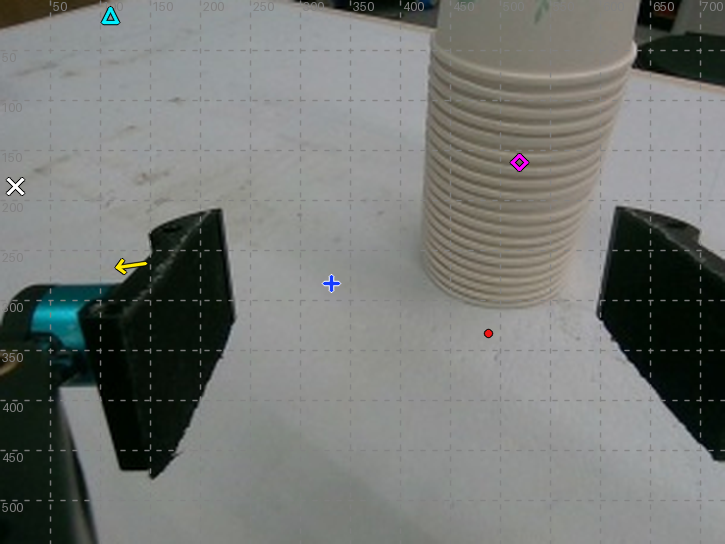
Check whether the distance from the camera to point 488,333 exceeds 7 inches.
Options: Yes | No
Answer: Yes
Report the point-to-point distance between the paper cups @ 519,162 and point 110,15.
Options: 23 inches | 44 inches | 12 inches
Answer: 23 inches
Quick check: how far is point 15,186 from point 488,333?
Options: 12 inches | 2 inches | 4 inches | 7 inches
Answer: 12 inches
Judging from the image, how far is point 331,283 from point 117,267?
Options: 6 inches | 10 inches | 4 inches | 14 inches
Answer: 4 inches
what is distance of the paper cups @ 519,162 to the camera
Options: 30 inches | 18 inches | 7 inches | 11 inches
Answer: 7 inches
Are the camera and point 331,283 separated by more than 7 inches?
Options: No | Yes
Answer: Yes
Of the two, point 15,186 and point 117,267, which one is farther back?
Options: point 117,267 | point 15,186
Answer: point 15,186
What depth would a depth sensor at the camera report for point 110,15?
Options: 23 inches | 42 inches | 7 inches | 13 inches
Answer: 23 inches
